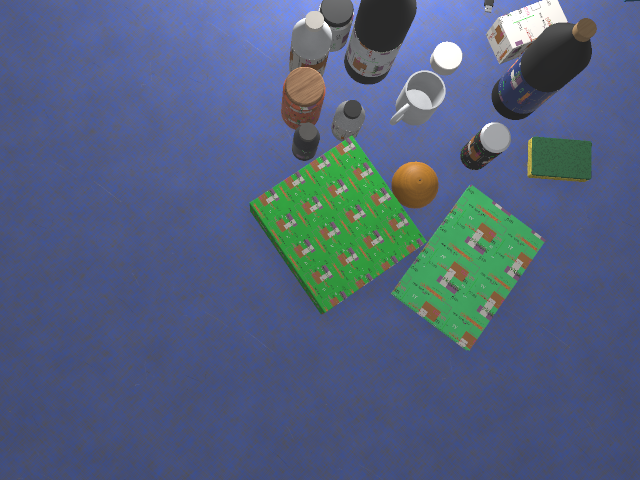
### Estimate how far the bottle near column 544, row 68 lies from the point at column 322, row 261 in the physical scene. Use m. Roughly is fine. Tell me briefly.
About 0.5 m.

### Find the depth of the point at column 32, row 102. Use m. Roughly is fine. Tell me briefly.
About 1.3 m from the camera.

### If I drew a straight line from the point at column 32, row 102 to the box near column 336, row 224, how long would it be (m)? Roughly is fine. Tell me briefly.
Straight line: 0.6 m.

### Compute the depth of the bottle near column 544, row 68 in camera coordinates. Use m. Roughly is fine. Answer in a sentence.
That's 1.1 m.

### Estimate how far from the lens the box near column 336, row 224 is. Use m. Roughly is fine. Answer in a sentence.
The depth is 1.2 m.

